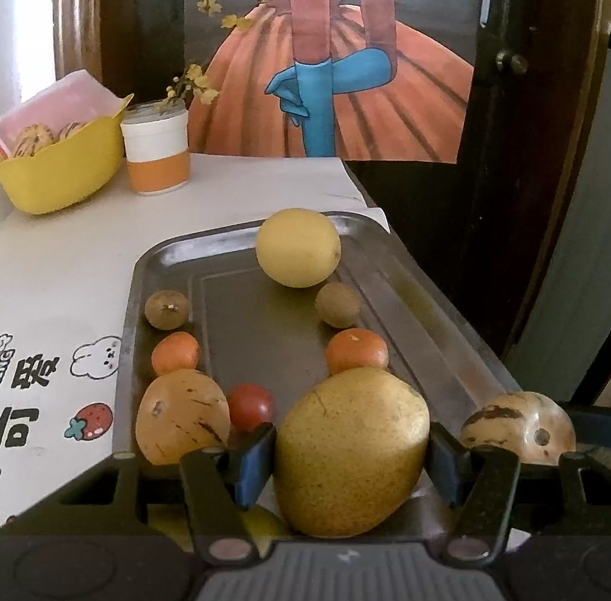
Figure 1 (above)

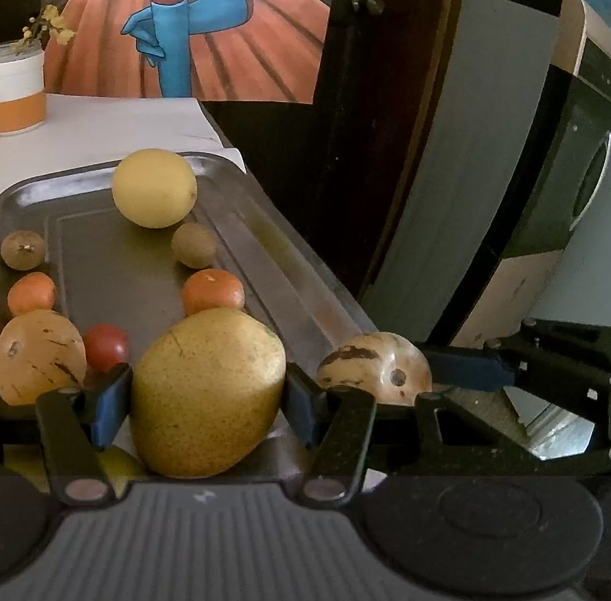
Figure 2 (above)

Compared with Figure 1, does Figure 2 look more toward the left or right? right
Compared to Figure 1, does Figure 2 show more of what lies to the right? yes
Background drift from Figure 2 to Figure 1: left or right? right
